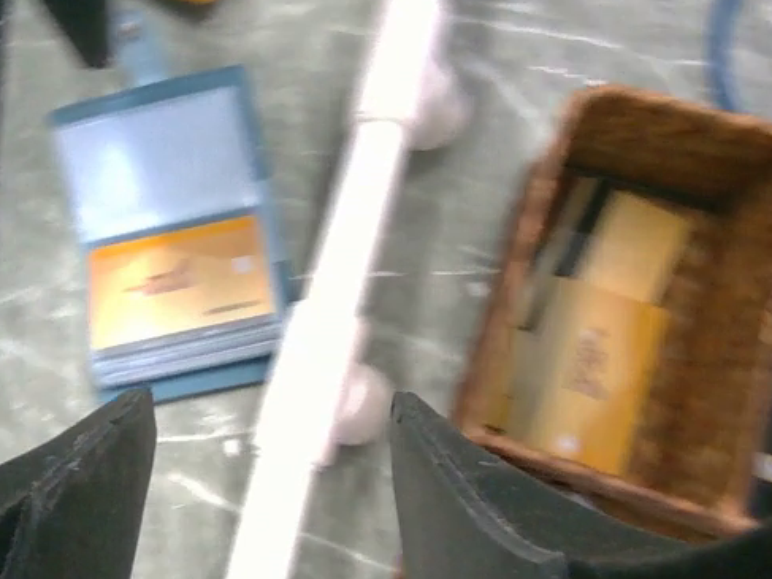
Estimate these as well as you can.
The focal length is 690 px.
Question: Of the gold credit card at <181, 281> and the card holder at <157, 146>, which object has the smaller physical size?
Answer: gold credit card

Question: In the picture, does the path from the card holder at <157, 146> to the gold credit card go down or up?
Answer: down

